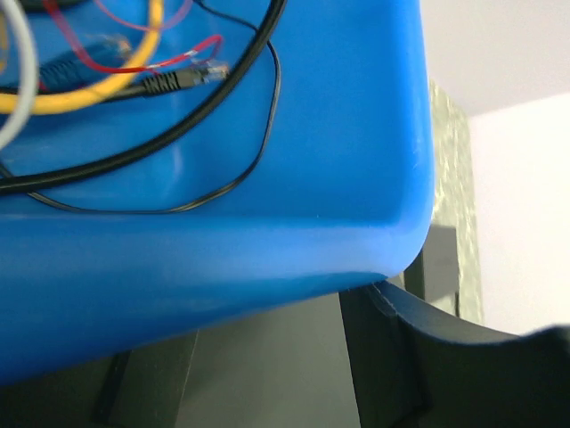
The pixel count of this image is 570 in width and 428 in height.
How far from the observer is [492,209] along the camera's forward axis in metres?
0.776

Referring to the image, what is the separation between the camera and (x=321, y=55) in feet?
0.493

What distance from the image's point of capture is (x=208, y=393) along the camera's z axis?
0.150 m

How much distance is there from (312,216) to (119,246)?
3.68 inches

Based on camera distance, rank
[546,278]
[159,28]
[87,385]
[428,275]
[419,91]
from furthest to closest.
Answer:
1. [546,278]
2. [428,275]
3. [159,28]
4. [419,91]
5. [87,385]

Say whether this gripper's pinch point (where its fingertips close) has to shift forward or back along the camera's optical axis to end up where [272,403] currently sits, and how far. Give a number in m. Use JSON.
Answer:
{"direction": "forward", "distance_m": 0.030}

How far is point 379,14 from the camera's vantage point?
135 millimetres

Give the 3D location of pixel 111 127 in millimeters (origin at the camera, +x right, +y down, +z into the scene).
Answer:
(-84, -43, 169)

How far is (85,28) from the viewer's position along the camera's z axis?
161 millimetres

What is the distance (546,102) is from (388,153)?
0.813 m

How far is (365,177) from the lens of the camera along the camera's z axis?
5.24 inches

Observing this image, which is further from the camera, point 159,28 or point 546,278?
point 546,278

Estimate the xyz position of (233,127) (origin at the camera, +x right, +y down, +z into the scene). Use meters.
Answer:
(-0.025, -0.045, 0.177)

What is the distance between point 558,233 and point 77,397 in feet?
2.860

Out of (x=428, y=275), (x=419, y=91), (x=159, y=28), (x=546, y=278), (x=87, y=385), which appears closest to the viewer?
(x=87, y=385)

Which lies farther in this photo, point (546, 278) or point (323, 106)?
point (546, 278)

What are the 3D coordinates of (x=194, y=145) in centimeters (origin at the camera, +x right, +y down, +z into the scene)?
(-4.9, -3.8, 19.0)

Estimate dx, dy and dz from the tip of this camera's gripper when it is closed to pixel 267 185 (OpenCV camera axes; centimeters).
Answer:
(-0.2, -3.2, 1.2)

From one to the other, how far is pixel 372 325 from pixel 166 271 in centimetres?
5.6

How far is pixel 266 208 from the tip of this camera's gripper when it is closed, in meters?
0.024

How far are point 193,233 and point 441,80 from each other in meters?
0.654

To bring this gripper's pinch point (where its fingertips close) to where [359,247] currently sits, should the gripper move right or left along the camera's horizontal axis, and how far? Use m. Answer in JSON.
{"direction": "right", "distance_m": 0.029}

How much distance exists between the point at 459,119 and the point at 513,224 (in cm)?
25.9

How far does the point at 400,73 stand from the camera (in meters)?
0.130

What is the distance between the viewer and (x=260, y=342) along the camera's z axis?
0.176 m

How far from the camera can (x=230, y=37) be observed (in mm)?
182

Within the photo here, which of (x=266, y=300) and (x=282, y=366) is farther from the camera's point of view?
(x=282, y=366)
